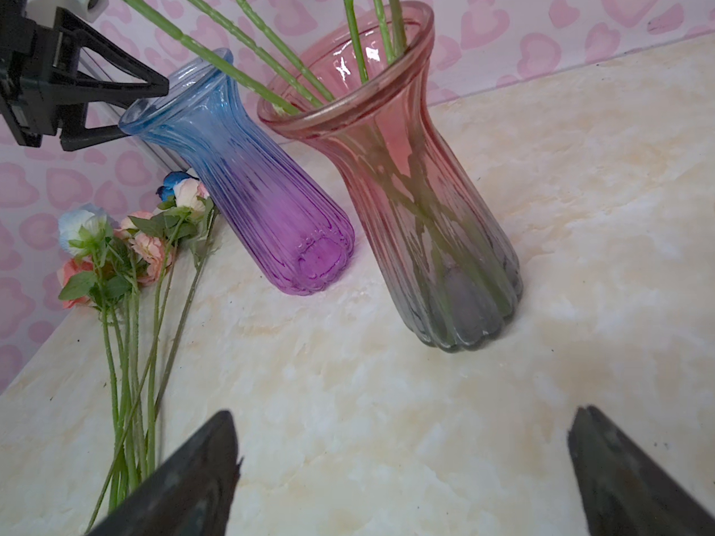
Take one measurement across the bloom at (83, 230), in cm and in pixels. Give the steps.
True span ≈ 7.0 cm
Edges: (65, 212), (96, 242)
Span in pixels = √((96 − 65)² + (242 − 212)²) = 43 px
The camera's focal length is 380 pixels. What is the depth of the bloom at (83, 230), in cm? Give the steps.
Depth = focal length × true span ÷ span in pixels = 380 × 7.0 ÷ 43 = 61.9 cm
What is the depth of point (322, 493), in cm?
27.4
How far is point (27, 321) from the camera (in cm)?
64.0
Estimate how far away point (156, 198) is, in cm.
84.4
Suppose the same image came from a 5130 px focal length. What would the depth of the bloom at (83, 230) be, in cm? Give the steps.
Depth = focal length × true span ÷ span in pixels = 5130 × 7.0 ÷ 43 = 835.1 cm
